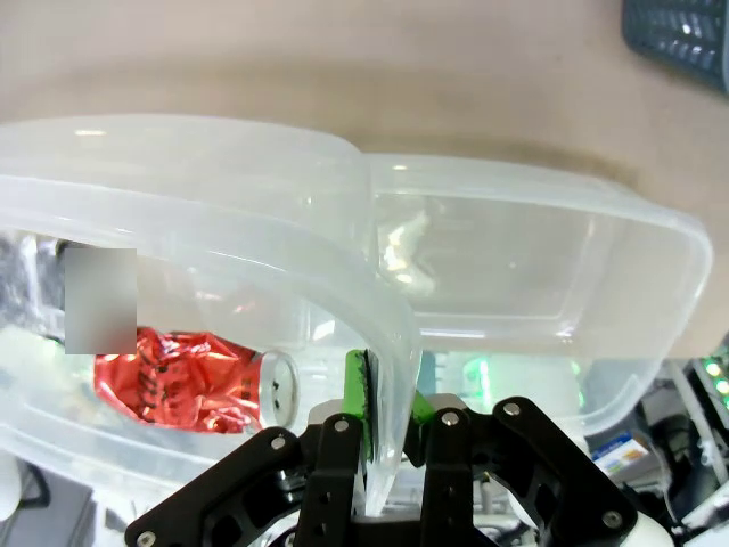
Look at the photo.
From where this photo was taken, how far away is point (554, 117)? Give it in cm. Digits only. 25.5
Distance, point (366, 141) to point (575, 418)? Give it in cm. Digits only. 28.7
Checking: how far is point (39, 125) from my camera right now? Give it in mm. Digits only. 266
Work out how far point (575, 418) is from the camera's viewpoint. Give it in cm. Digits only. 31.6
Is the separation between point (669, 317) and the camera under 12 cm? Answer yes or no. No.
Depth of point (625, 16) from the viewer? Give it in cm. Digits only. 19.7
